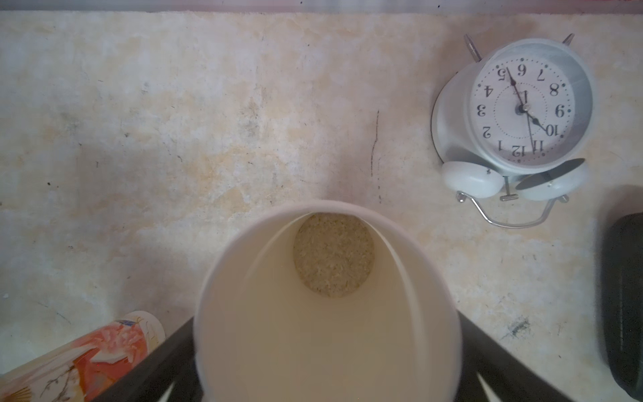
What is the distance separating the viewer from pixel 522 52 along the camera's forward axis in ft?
0.620

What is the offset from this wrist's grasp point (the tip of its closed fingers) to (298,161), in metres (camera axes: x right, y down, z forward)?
(-0.028, -0.087, 0.153)

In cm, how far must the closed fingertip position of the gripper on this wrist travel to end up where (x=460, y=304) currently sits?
21.2

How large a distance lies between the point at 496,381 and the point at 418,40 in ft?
0.901

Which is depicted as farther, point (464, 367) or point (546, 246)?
point (546, 246)

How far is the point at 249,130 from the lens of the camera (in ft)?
0.824

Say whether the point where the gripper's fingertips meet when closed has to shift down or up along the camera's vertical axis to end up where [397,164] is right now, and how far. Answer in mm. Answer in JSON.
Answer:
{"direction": "up", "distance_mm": 83}

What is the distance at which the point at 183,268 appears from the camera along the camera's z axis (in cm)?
25.7

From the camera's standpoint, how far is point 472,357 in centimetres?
7.4

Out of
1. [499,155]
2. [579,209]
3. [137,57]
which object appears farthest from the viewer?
[137,57]

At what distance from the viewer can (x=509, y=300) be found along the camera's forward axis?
0.777 feet

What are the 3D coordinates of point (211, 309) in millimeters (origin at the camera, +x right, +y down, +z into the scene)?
(-42, 39, 83)

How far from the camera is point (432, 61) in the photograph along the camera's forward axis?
0.784ft

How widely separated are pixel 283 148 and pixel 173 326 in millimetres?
228

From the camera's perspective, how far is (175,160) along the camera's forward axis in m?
0.256

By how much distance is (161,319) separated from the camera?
0.258 m

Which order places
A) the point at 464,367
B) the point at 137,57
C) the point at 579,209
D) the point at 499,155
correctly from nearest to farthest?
the point at 464,367
the point at 499,155
the point at 579,209
the point at 137,57

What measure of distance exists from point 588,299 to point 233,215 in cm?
38.4

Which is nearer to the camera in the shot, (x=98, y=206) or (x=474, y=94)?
(x=474, y=94)

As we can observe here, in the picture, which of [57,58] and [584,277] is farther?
[57,58]

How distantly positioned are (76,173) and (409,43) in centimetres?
40.3

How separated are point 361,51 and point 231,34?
0.146 m

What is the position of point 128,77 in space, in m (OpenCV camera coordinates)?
(-0.225, -0.129, 0.259)

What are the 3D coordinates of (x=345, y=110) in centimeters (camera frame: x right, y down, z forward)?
(2.4, -8.9, 24.5)

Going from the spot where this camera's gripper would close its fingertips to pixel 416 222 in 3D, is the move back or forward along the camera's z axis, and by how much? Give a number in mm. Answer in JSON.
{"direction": "forward", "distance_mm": 146}

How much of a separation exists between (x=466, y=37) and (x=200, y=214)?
33.9cm

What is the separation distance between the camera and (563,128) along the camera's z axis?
0.618 feet
